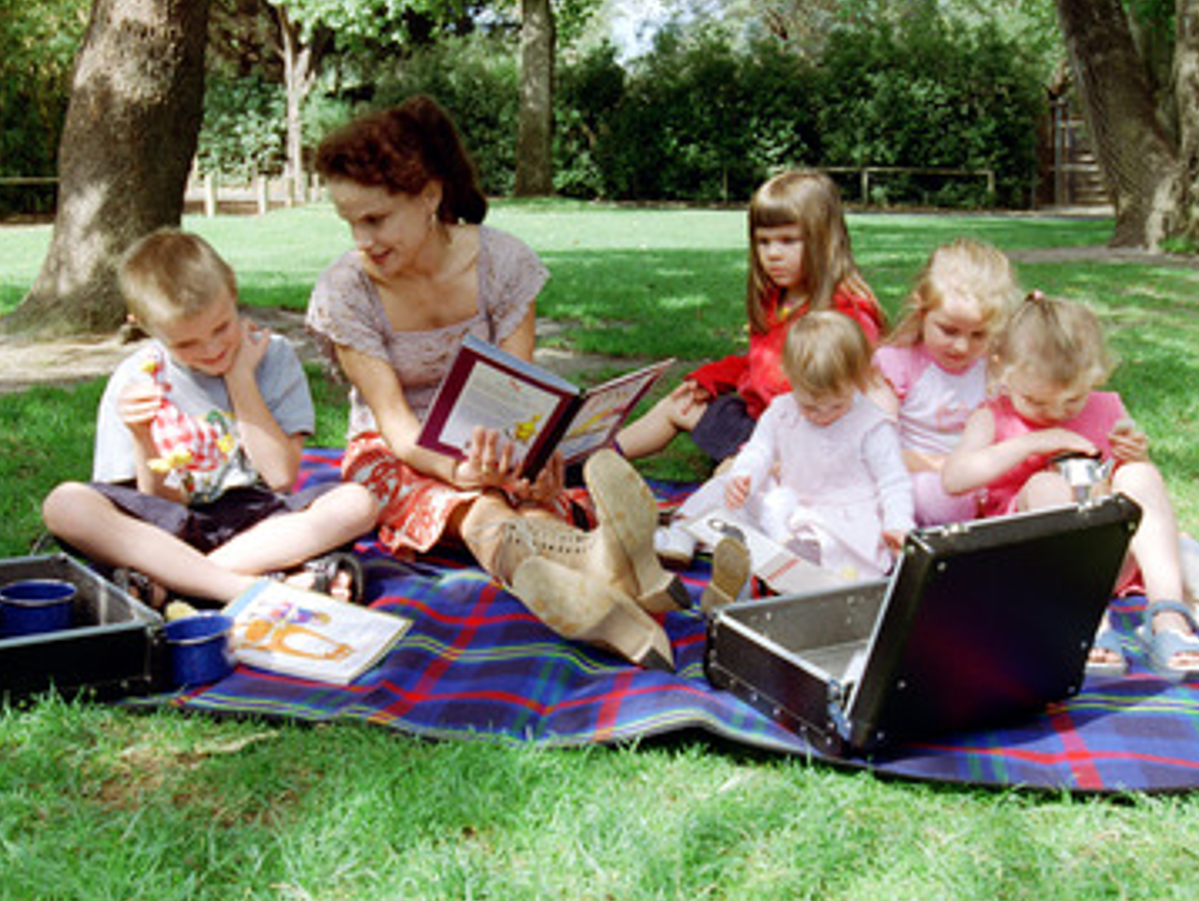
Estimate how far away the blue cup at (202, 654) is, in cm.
268.4
